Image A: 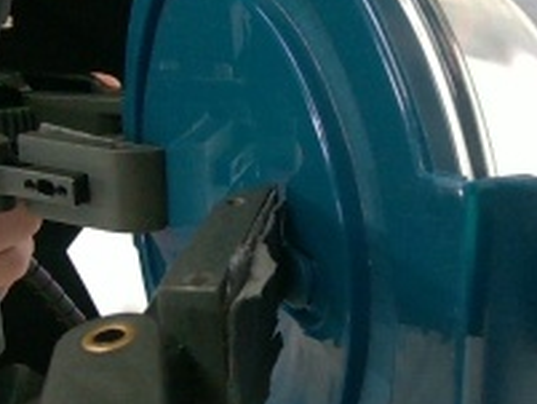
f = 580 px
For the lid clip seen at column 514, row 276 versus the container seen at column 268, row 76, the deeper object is the container.
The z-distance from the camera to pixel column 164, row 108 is 17 cm.
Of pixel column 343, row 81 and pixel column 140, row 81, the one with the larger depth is pixel column 140, row 81.
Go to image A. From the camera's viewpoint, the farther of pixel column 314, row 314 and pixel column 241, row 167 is pixel column 241, row 167.
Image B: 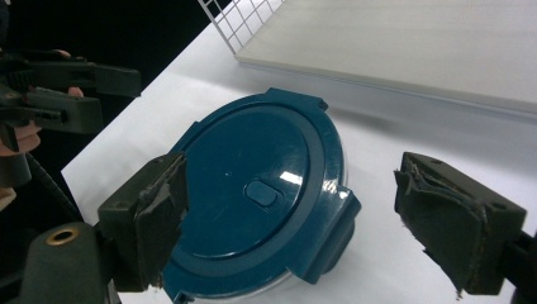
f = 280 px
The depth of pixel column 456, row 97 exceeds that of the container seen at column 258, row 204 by 5 cm.
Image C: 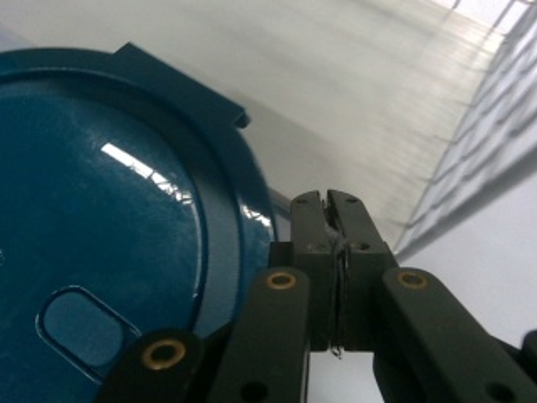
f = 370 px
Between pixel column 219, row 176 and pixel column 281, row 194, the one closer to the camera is pixel column 219, row 176.
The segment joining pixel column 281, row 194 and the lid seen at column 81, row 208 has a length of 8 cm.
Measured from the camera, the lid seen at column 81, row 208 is 11 cm away.
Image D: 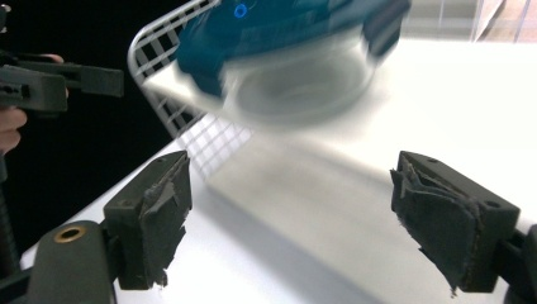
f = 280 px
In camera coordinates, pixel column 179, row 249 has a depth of 40 cm.
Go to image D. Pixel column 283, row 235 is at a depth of 36 cm.
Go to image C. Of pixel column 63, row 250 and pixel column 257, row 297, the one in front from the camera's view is pixel column 257, row 297.
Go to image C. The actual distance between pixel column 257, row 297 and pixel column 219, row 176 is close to 5 cm.
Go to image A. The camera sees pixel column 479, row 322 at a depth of 7 cm.
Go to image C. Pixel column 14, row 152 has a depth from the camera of 12 cm.
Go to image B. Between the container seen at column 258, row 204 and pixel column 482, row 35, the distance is 23 cm.
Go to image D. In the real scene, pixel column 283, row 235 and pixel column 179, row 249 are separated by 16 cm, point to point.
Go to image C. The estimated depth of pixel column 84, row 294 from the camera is 10 cm.
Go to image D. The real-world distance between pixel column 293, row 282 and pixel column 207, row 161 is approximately 27 cm.
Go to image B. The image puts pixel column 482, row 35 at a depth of 22 cm.
